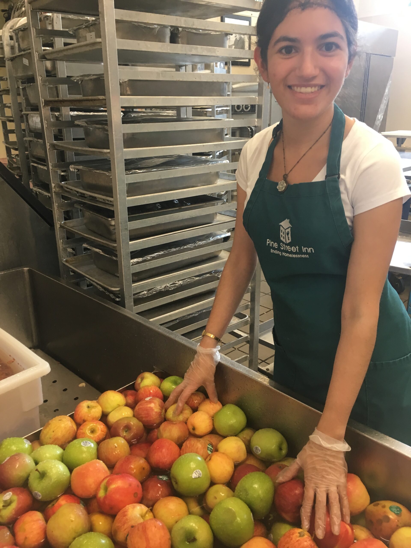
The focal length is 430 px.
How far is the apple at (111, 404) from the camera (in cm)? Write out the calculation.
Opposite edges: (100, 406), (122, 394)
Physical size ≈ 7.9 cm
Size in pixels = √((122 − 100)² + (406 − 394)²) = 25 px
Depth = focal length × physical size ÷ size in pixels = 430 × 7.9 ÷ 25 = 135.9 cm
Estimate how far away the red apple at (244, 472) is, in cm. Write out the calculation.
Opposite edges: (231, 489), (258, 467)
Physical size ≈ 8.8 cm
Size in pixels = √((258 − 231)² + (489 − 467)²) = 35 px
Depth = focal length × physical size ÷ size in pixels = 430 × 8.8 ÷ 35 = 108.1 cm
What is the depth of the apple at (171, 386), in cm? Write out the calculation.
Opposite edges: (181, 377), (164, 396)
Physical size ≈ 8.3 cm
Size in pixels = √((181 − 164)² + (396 − 377)²) = 25 px
Depth = focal length × physical size ÷ size in pixels = 430 × 8.3 ÷ 25 = 142.8 cm
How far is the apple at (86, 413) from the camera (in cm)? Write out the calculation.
Opposite edges: (74, 412), (102, 412)
Physical size ≈ 8.6 cm
Size in pixels = 102 − 74 = 28 px
Depth = focal length × physical size ÷ size in pixels = 430 × 8.6 ÷ 28 = 132.1 cm
